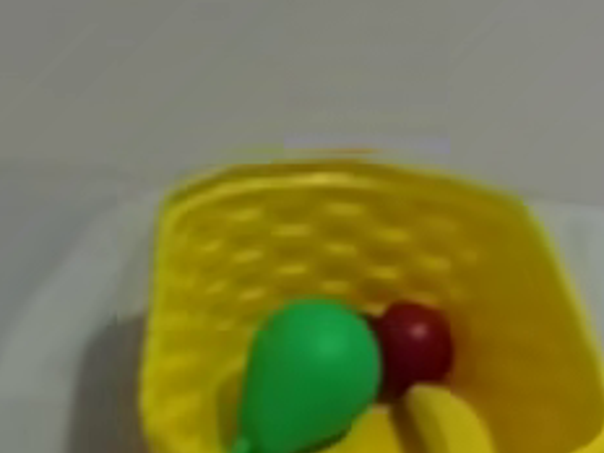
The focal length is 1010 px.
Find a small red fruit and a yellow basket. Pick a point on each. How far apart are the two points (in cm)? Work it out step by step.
Small red fruit: at (412, 334), depth ≈ 53.9 cm
Yellow basket: at (370, 233), depth ≈ 55.3 cm
Gap in the image plane ≈ 6.0 cm
Depth gap = 55.3 − 53.9 = 1.4 cm
Distance = √(gap in the image plane² + depth gap²) = √(6.0² + 1.4²) = 6.2 cm
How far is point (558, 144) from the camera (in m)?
0.73
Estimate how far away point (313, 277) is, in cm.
56.5
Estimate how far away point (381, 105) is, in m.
0.72
